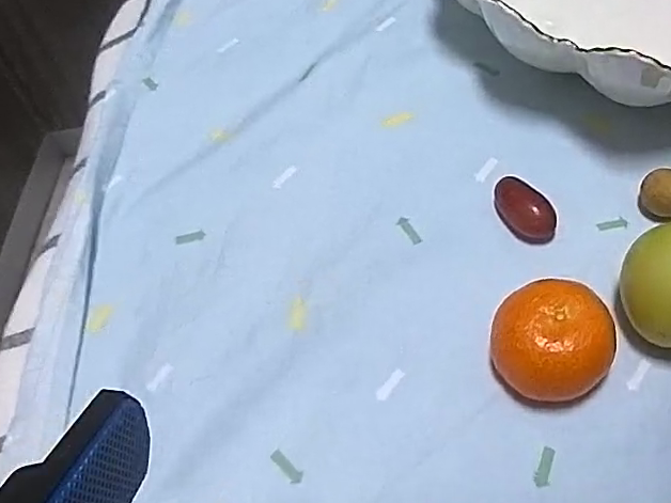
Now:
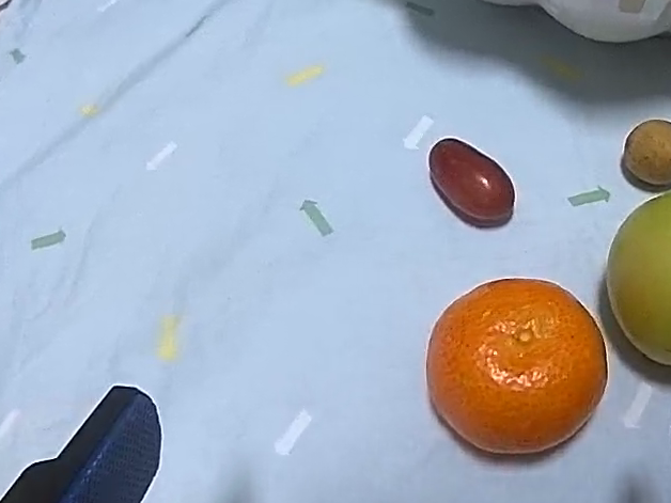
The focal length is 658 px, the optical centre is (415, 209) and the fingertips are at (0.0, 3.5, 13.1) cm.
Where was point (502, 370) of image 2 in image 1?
[543, 337]
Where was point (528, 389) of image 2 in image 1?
[560, 351]
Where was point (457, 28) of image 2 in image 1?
[517, 87]
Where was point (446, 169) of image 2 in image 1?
[506, 199]
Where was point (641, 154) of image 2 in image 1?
[652, 194]
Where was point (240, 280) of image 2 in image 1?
[351, 274]
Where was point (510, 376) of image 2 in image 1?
[548, 342]
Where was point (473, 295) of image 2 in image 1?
[525, 288]
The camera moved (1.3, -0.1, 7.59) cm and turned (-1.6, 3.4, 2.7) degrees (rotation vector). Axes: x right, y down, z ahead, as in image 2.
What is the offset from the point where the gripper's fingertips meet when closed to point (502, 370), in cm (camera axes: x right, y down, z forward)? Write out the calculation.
In image 1: (543, 337)
Lens distortion: small
Corrected for the turn = (543, 337) rotated by (1.6, -3.4, -2.7) degrees = (508, 312)
Parallax in y = 312 - 370 = -58 px
Pixels from centre = 312 - 209 = 103 px
Depth = (focal length · move down - pixels from centre · move ahead) / parallax = (658 · (-0.1) - 103 · 7.59) / (-58) = (-65.8 - 781.77) / (-58) = -847.57 / (-58) = 14.6 cm
Right of the camera = (x - centre x) · depth / focal length = (502 - 415) · 14.6 / 658 = 1.9 cm
Down from the camera = (y - centre y) · depth / focal length = (370 - 209) · 14.6 / 658 = 3.6 cm
Offset = (right, down, depth) - fingertips = (1.9, 3.6, 14.6) - (0.0, 3.5, 13.1) = (1.9, 0.1, 1.5) cm
If I closed now, would that point be between the fingertips? maybe
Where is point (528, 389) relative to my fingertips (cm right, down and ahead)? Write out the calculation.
In image 1: (560, 351)
Lens distortion: small
Corrected for the turn = (560, 351) rotated by (1.6, -3.4, -2.7) degrees = (525, 324)
Parallax in y = 324 - 389 = -65 px
Pixels from centre = 324 - 209 = 115 px
Depth = (focal length · move down - pixels from centre · move ahead) / parallax = (658 · (-0.1) - 115 · 7.59) / (-65) = (-65.8 - 872.85) / (-65) = -938.65 / (-65) = 14.4 cm
Right of the camera ≈ 2.6 cm
Down from the camera ≈ 4.1 cm
Offset = (right, down, depth) - fingertips = (2.6, 4.1, 14.4) - (0.0, 3.5, 13.1) = (2.6, 0.6, 1.3) cm
If I closed now, would that point be between the fingertips? maybe
